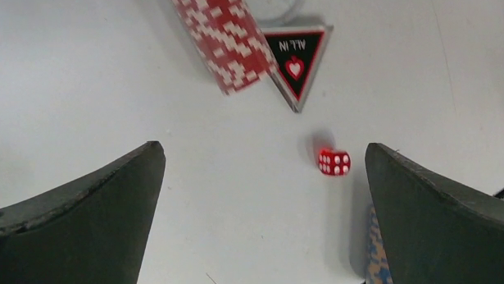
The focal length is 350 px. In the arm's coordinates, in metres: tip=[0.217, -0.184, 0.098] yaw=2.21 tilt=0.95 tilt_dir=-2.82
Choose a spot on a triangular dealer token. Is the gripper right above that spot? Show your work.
Triangular dealer token: at (297, 42)
Spot straight below the gripper: (207, 135)
Offset right in the image ≈ 0.063 m
Offset up in the image ≈ 0.065 m
Image right, in the arm's axes = (cos(yaw), sin(yaw)) = (cos(2.21), sin(2.21)) = (-0.597, 0.803)
Image up, in the arm's axes = (-sin(yaw), cos(yaw)) = (-0.803, -0.597)
Move = offset right × image right + offset up × image up = 0.063 × (-0.597, 0.803) + 0.065 × (-0.803, -0.597) = (-0.090, 0.012) m
New position = tip + move = (0.217, -0.184) + (-0.090, 0.012) = (0.127, -0.172) m
Distance to move = √((-0.090)² + 0.012²) = 0.091 m
Lined up (within 0.02 m)? 0.091 ≥ 0.02, so no
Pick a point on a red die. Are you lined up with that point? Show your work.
Red die: at (333, 158)
Spot straight below the gripper: (207, 135)
Offset right in the image ≈ 0.089 m
Offset up in the image ≈ -0.019 m
Image right, in the arm's axes = (cos(yaw), sin(yaw)) = (cos(2.21), sin(2.21)) = (-0.597, 0.803)
Image up, in the arm's axes = (-sin(yaw), cos(yaw)) = (-0.803, -0.597)
Move = offset right × image right + offset up × image up = 0.089 × (-0.597, 0.803) + (-0.019) × (-0.803, -0.597) = (-0.038, 0.083) m
New position = tip + move = (0.217, -0.184) + (-0.038, 0.083) = (0.179, -0.101) m
Distance to move = √((-0.038)² + 0.083²) = 0.091 m
Lined up (within 0.02 m)? 0.091 ≥ 0.02, so no
